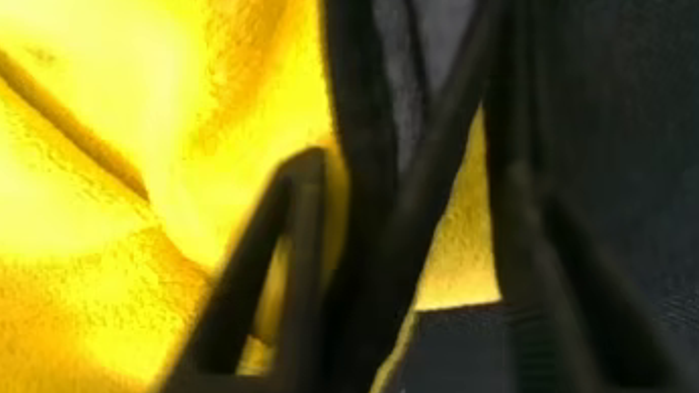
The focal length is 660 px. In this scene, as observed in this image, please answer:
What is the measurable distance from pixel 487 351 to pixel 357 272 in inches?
2.84

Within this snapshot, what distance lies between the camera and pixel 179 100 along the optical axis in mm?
150

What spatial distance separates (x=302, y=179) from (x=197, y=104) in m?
0.034

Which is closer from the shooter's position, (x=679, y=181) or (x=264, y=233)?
(x=264, y=233)

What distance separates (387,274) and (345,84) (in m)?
0.040

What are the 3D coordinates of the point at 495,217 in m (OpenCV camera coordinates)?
(0.031, 0.005, 0.138)

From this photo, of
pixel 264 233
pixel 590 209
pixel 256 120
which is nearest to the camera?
pixel 264 233

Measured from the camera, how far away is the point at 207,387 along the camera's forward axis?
0.086m

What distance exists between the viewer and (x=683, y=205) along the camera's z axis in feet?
0.547

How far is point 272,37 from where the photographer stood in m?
0.145

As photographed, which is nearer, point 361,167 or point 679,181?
point 361,167

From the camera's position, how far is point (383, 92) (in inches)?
5.49

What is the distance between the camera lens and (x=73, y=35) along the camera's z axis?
155 mm

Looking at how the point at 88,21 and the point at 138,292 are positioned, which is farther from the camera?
the point at 138,292

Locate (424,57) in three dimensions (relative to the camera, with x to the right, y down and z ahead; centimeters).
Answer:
(1.6, -2.9, 14.1)

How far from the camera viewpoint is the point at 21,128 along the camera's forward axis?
0.164 metres

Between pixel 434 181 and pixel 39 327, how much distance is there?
12.2 cm

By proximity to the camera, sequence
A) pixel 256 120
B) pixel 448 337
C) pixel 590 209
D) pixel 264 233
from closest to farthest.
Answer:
1. pixel 264 233
2. pixel 256 120
3. pixel 590 209
4. pixel 448 337

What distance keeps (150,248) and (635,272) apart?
0.427 ft

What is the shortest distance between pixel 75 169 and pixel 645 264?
15.1 cm

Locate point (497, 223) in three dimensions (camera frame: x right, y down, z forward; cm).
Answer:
(3.1, 0.6, 13.5)

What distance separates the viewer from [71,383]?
18.2cm

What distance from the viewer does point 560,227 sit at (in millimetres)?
116
